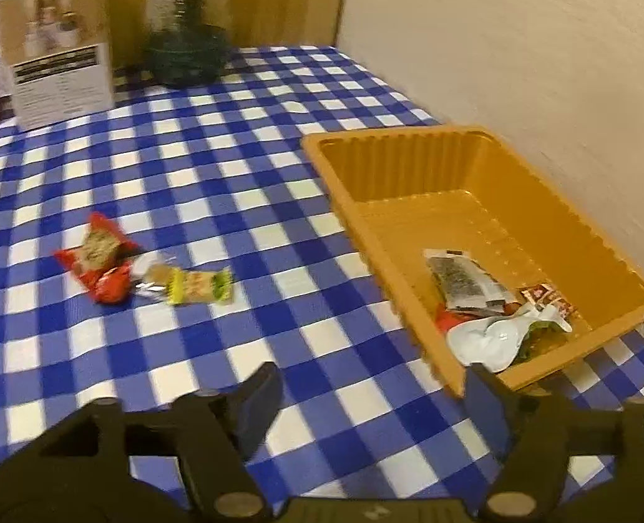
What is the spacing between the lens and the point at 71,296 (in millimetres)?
323

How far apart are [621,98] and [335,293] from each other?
1.052 feet

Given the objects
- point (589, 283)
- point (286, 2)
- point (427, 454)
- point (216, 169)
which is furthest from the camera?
point (286, 2)

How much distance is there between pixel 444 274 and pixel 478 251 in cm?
8.7

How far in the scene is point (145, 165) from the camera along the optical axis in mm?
450

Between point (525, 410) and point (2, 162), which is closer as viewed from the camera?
point (525, 410)

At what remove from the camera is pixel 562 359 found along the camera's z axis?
0.24m

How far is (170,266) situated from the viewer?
1.144 ft

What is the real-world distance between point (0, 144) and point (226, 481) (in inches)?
22.46

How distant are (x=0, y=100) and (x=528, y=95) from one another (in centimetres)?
69.0

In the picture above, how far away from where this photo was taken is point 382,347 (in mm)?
320

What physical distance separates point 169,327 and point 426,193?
0.28m

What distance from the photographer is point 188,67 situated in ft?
1.84

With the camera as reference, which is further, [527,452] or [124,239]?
[124,239]

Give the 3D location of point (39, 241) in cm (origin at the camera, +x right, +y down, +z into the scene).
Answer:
(-25.1, -1.7, 35.8)

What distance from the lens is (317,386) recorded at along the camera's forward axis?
293mm

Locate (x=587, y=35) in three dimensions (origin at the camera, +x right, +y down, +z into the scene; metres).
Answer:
(0.253, -0.223, 0.362)

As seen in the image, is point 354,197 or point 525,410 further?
point 354,197

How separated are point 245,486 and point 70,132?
1.777 ft

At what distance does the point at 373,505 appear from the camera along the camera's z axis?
61 millimetres

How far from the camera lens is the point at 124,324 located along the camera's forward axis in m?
0.31

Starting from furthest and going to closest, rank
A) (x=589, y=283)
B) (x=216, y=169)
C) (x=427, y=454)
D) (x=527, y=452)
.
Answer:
1. (x=216, y=169)
2. (x=589, y=283)
3. (x=427, y=454)
4. (x=527, y=452)

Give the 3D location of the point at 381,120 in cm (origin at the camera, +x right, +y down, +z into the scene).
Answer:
(7.4, -18.0, 57.3)
